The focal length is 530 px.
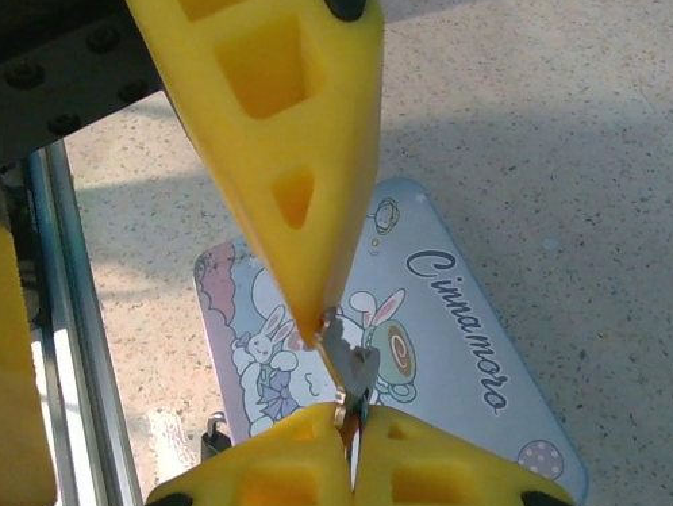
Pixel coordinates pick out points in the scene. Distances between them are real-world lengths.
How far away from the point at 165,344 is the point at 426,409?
0.188m

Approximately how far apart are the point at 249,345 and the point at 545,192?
225 mm

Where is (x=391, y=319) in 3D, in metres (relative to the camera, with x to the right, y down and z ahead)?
(0.025, 0.031, 0.244)

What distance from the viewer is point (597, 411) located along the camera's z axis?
28.0cm

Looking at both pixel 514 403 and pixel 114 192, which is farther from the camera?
pixel 114 192

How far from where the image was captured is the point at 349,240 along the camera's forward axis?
2.57 inches

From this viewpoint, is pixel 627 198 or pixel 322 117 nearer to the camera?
pixel 322 117

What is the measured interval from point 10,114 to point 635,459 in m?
0.301

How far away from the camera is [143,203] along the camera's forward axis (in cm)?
40.1

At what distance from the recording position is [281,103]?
7.0 centimetres

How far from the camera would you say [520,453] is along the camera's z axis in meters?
0.207

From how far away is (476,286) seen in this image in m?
0.245

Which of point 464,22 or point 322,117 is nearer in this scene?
point 322,117

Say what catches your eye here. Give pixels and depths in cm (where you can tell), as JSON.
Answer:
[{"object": "key", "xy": [335, 361]}, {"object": "cartoon tin", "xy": [466, 356], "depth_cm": 22.9}]

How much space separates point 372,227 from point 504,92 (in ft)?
0.674

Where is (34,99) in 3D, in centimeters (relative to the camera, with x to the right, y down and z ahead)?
(-6.0, -3.0, 10.4)

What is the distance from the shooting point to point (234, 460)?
0.073 metres

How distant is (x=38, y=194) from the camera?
0.419 m
